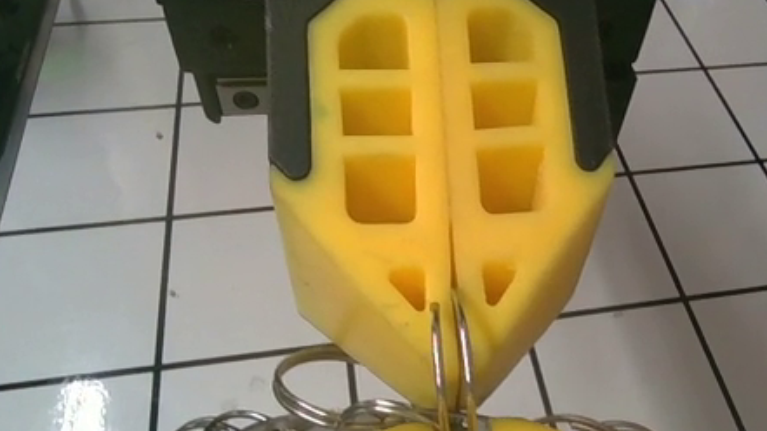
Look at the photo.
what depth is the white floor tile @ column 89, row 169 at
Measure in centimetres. 43.7cm
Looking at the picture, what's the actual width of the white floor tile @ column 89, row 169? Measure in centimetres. 9.4cm
